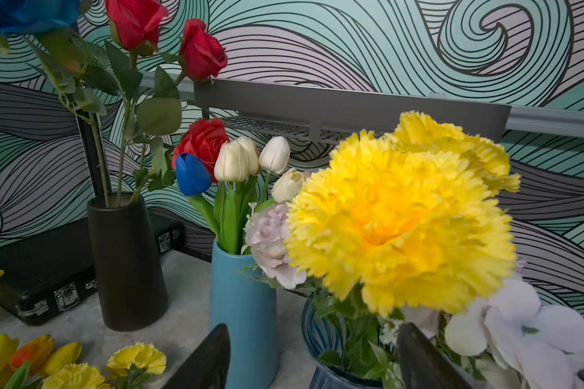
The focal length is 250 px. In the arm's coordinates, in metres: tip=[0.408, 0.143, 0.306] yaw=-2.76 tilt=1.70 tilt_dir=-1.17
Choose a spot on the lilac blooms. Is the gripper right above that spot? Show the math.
Lilac blooms: pixel (524, 334)
Spot straight below the gripper: (310, 338)
Offset right in the image ≈ 0.103 m
Offset up in the image ≈ 0.021 m
Image right, in the arm's axes = (cos(yaw), sin(yaw)) = (cos(-2.76), sin(-2.76)) = (-0.928, -0.372)
Image up, in the arm's axes = (-sin(yaw), cos(yaw)) = (0.372, -0.928)
Move = offset right · image right + offset up · image up = 0.103 · (-0.928, -0.372) + 0.021 · (0.372, -0.928) = (-0.088, -0.058) m
Goal = tip + move = (0.408, 0.143) + (-0.088, -0.058) = (0.320, 0.085) m
Distance to move = √((-0.088)² + (-0.058)²) = 0.105 m
Lined up (within 0.02 m)? 0.105 ≥ 0.02, so no
